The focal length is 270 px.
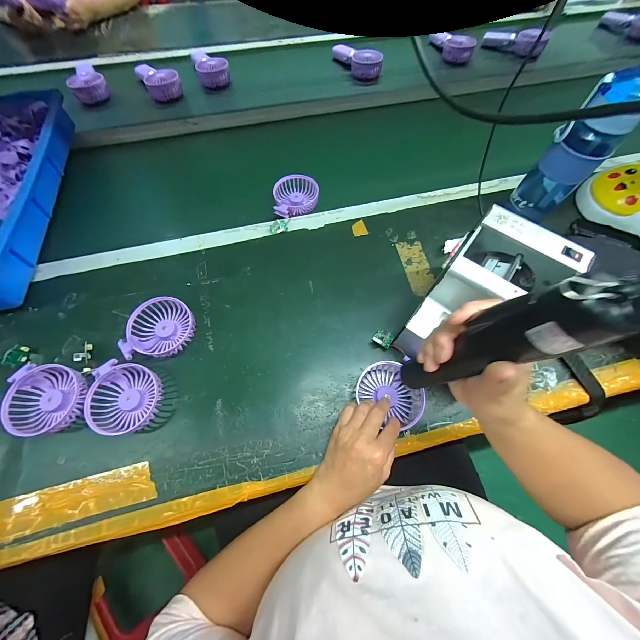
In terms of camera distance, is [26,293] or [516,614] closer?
[516,614]

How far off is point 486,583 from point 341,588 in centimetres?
11.2

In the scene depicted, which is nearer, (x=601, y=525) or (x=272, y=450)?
(x=601, y=525)

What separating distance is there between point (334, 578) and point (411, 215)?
0.532 m

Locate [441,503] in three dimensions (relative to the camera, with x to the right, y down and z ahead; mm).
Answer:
(122, 184, 272)

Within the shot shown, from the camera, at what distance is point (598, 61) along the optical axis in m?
0.898

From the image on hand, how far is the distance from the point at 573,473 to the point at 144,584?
1144 mm

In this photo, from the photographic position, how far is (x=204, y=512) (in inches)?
13.13

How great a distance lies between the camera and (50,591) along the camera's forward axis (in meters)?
0.396

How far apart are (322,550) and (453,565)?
114 millimetres

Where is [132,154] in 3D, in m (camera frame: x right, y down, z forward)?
(-0.463, -0.410, 0.670)

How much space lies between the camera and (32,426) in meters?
0.354

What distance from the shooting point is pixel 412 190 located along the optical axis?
2.120ft

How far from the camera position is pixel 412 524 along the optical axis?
10.07 inches

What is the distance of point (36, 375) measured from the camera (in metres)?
0.369

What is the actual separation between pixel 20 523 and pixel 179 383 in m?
0.226

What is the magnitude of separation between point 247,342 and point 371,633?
32.9cm

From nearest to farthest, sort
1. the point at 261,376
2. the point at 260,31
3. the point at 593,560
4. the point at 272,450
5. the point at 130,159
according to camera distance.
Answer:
the point at 593,560, the point at 272,450, the point at 261,376, the point at 130,159, the point at 260,31

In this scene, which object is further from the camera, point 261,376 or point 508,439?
point 261,376

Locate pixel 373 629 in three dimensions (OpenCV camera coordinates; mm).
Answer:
(38, 221, 193)

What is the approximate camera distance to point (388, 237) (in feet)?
1.625

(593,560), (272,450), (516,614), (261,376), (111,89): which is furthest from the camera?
(111,89)

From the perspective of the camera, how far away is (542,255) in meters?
0.308
